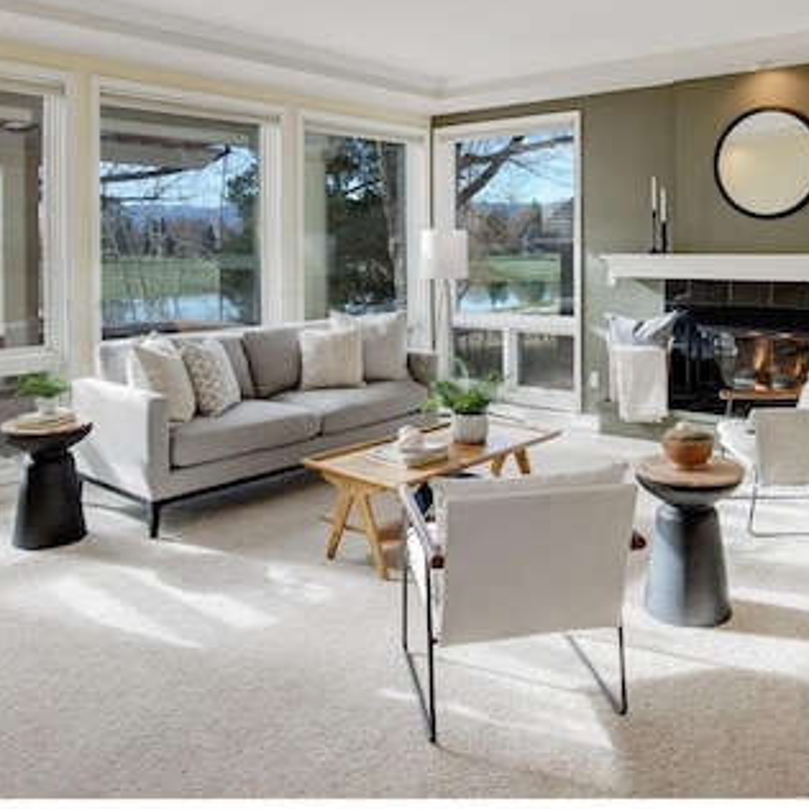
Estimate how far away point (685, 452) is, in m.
3.18
